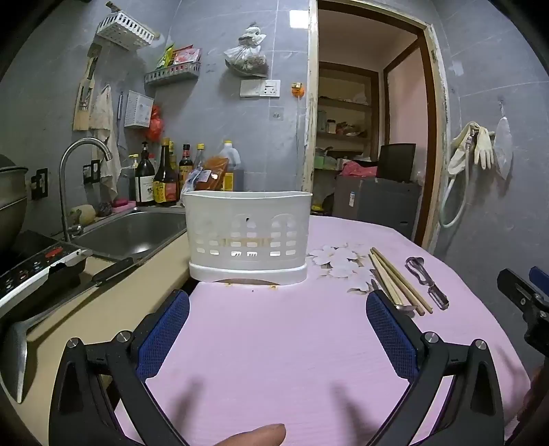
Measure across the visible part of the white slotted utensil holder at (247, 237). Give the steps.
Physical size ≈ 17.7 cm
Edges: (188, 237), (307, 238)
Apparent size = √((307 − 188)² + (238 − 237)²) = 119 px
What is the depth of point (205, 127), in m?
0.828
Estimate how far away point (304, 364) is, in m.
0.167
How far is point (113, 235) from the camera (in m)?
0.549
